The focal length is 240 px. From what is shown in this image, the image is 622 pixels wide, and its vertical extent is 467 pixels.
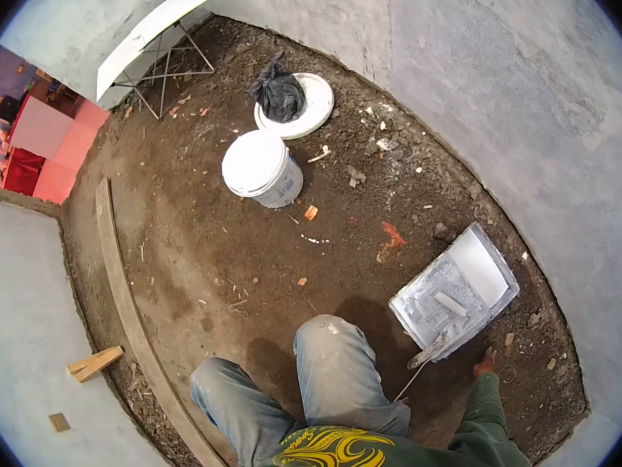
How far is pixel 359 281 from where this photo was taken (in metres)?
0.689

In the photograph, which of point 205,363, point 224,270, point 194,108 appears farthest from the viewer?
point 194,108

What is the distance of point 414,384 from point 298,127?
94.2cm

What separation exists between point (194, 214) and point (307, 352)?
67.2 centimetres

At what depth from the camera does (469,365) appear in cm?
58.2

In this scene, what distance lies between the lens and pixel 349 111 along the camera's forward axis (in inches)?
29.56

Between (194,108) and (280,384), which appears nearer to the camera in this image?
(280,384)

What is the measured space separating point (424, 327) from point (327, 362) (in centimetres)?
38.9

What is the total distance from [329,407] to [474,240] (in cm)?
59.0

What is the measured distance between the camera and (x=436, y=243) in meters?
0.663

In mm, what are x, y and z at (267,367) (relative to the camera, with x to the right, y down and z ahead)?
(-149, 456, 720)

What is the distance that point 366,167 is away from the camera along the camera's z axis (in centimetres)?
71.6

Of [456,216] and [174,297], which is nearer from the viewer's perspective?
[456,216]

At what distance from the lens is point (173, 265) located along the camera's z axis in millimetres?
819

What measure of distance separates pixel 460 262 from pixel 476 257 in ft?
0.195

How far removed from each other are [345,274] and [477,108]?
0.576 meters

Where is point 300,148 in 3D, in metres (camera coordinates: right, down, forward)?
(-0.034, -0.284, 0.772)

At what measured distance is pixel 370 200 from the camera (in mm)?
706

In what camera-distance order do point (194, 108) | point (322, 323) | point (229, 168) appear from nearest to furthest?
point (322, 323) → point (229, 168) → point (194, 108)

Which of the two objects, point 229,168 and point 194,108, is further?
point 194,108

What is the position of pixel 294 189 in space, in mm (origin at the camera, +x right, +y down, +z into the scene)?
(-49, -131, 712)

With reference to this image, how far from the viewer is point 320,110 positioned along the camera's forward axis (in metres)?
0.749

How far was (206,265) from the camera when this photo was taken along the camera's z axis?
798mm
